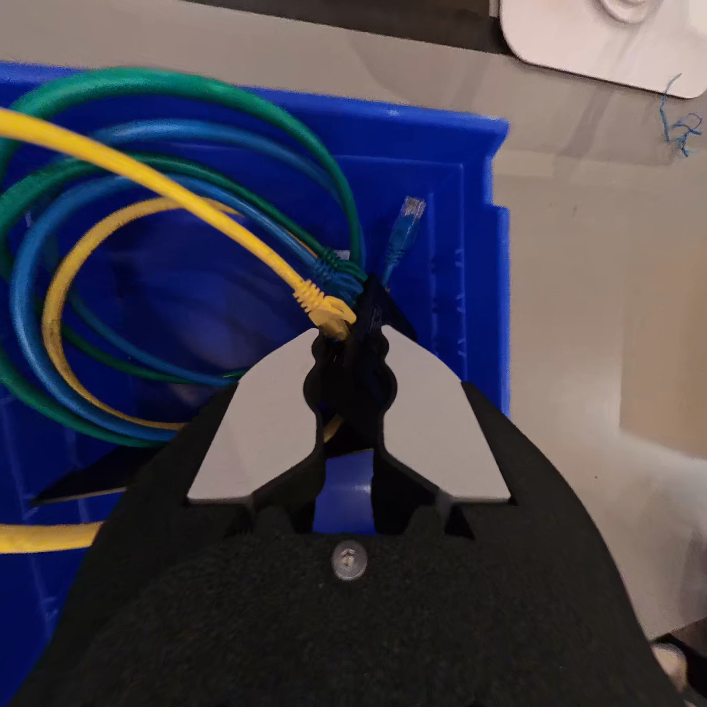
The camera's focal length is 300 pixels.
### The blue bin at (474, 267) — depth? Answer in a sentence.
The camera sees the blue bin at (474, 267) at a depth of 0.146 metres.

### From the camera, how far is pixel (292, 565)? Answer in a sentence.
From where the picture was taken, pixel (292, 565) is about 0.048 metres away.

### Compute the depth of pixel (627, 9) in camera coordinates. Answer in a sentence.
In this image, the depth of pixel (627, 9) is roughly 0.239 metres.

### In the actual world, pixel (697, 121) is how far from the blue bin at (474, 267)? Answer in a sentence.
The Euclidean distance from pixel (697, 121) to the blue bin at (474, 267) measures 0.344 metres.

